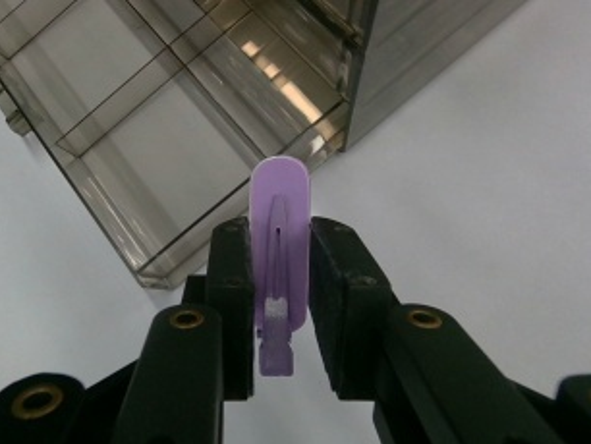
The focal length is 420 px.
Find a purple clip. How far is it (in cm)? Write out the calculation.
Position in the image: (279, 180)
Opposite edges: (280, 157), (280, 375)
Apparent span = 375 - 157 = 218 px
Physical span ≈ 4.8 cm
Distance = focal length · physical span / apparent span = 420 · 4.8 / 218 = 9.2 cm
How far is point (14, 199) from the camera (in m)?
0.198
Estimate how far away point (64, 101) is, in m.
0.202
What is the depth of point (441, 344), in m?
0.064
